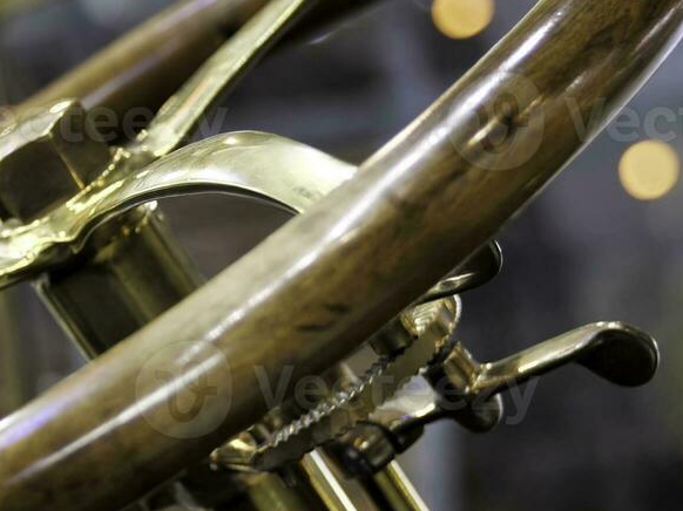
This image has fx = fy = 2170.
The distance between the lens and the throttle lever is 635 mm.
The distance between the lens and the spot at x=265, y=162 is 629 mm.
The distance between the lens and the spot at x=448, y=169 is 511 mm.
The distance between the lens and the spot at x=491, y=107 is 527 mm.
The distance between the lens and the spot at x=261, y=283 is 491 mm.
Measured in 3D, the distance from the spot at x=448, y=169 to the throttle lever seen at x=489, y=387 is 137 mm.
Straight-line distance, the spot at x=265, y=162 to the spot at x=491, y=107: 113 mm.
